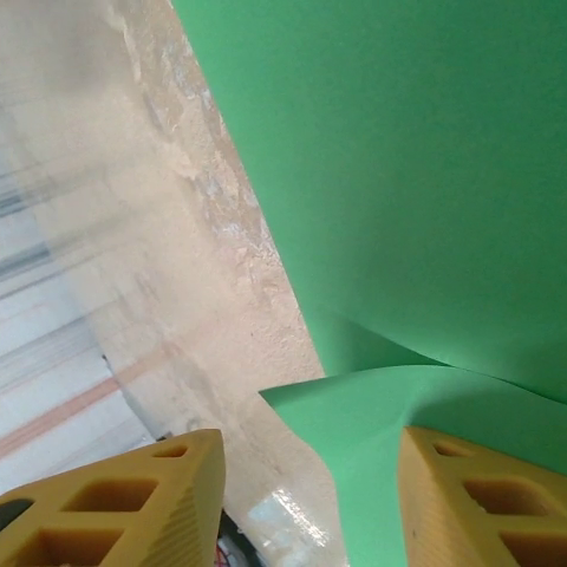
[request] How far is it from the fingertips to the green paper sheet near (351, 418)?
[reply] Approx. 0.4 inches.
